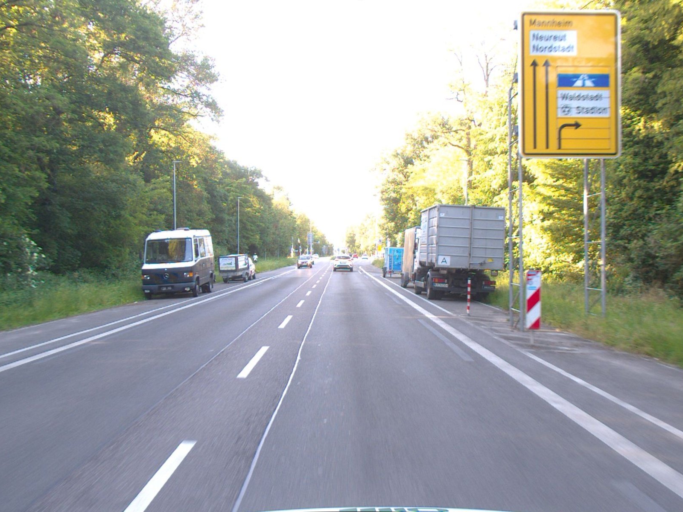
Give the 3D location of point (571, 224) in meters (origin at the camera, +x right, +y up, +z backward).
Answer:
(10.47, 1.38, -31.12)

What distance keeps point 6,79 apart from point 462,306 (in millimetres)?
17508

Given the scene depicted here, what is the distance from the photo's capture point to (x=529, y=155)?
14.1 metres

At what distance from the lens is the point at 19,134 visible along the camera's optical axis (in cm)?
2642

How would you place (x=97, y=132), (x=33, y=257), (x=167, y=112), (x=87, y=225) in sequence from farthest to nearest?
(x=167, y=112) → (x=87, y=225) → (x=97, y=132) → (x=33, y=257)

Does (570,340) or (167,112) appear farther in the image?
(167,112)

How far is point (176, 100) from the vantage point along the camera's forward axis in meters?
51.7

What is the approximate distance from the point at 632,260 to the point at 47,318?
1940cm

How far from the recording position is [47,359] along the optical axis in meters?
10.7

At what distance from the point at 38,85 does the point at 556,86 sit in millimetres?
21479

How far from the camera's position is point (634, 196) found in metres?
23.4

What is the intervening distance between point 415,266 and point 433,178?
4310 centimetres

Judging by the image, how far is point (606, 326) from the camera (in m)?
11.9

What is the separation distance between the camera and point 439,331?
45.8ft

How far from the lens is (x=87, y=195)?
33.8m

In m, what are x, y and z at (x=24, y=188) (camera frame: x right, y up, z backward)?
(-12.07, 2.44, -26.55)

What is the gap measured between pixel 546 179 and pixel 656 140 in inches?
445

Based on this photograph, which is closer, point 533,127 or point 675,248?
point 533,127

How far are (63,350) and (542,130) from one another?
10.00 metres

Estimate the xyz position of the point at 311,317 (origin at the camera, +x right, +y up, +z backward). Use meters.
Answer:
(-0.74, -1.44, -16.95)

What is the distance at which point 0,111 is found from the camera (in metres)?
24.2

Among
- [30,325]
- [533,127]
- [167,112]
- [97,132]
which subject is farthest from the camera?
[167,112]

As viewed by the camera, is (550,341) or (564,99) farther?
(564,99)
